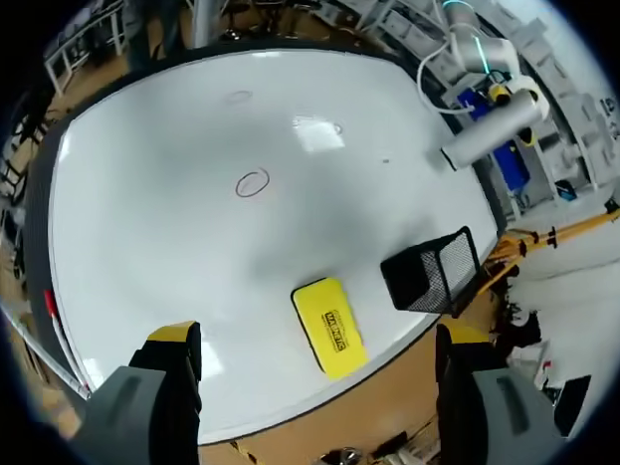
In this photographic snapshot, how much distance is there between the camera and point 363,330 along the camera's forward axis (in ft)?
0.757

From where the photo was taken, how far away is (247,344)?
19.1 centimetres

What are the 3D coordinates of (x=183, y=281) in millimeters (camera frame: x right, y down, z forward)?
(-133, 50, 188)

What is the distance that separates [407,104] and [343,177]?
1.016ft

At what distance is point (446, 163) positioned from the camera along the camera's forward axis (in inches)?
14.44

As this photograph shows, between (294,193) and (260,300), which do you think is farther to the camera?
(294,193)

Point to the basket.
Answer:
[433, 271]

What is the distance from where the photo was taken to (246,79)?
0.274 m

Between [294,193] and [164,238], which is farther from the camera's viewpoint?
[294,193]

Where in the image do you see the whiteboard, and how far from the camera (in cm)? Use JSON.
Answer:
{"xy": [173, 210], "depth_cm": 20.1}

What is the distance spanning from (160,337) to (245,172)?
0.205 metres

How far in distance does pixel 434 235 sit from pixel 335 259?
18.5cm

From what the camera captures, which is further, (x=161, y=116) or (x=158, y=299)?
(x=161, y=116)

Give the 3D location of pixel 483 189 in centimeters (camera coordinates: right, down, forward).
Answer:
(45.6, -11.7, 40.7)

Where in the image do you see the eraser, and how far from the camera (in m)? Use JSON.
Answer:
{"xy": [331, 329], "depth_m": 0.194}

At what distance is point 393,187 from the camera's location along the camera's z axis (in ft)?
0.971

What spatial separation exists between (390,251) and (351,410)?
0.763 ft

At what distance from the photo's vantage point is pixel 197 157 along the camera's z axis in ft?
0.729

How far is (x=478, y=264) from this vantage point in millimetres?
183

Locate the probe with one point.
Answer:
(487, 130)

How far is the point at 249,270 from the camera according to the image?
21.2 cm
